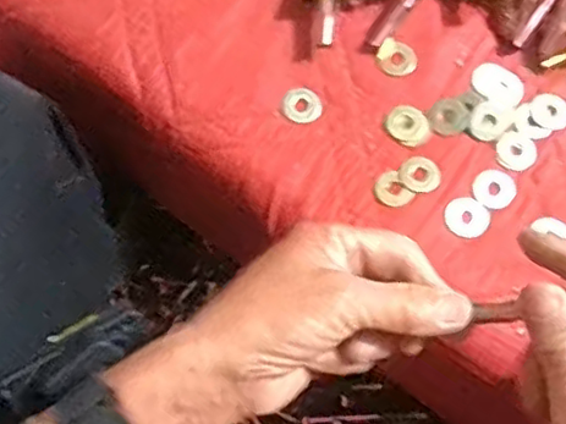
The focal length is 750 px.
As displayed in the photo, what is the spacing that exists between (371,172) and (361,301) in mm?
128

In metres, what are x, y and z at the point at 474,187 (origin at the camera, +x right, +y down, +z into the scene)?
(0.107, -0.014, 0.421)

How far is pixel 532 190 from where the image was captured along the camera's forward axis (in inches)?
16.67

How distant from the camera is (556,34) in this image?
1.429 feet

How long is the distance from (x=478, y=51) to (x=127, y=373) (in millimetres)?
278

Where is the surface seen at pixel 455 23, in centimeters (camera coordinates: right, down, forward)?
(10.2, -11.1, 44.7)

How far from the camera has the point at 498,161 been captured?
1.403 feet

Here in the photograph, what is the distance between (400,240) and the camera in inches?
13.82

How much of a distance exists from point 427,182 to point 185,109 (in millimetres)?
143

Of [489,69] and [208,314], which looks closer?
[208,314]

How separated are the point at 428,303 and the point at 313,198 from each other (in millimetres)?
116

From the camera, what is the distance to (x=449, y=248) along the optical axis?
414 millimetres

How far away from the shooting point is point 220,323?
1.012 ft

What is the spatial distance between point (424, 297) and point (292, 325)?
6.2cm

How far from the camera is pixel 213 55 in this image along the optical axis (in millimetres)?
434

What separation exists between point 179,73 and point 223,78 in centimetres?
2.5

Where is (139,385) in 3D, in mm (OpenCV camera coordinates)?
(-58, 70, 303)

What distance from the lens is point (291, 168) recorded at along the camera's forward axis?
423mm

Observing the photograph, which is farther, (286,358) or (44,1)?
(44,1)

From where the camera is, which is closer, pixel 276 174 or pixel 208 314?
pixel 208 314

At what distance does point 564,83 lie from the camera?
442 millimetres
